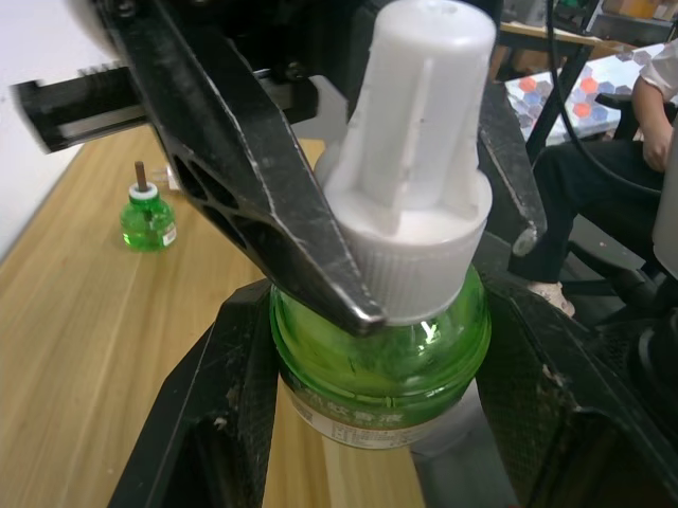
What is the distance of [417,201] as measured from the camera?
0.054 meters

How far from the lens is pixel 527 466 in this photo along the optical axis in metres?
0.065

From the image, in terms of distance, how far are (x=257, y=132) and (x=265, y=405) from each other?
4.3cm

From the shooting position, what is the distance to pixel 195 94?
0.063 metres

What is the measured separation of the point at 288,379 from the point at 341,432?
0.013m

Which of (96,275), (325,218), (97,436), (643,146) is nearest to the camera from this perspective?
(325,218)

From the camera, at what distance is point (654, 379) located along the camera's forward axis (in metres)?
0.253

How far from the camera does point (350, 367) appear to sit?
0.215ft

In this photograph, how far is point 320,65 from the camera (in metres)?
0.099

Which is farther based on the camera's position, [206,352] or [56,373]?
[56,373]

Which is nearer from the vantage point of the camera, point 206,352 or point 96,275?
point 206,352

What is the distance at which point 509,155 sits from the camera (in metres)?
0.069

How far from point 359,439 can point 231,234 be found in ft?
0.137

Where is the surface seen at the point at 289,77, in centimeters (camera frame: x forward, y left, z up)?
(10.0, 1.2, 4.2)

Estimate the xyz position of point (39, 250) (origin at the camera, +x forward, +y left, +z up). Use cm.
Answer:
(33.9, 24.3, 0.1)

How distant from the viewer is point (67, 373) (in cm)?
26.3

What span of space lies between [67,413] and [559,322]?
0.908 ft
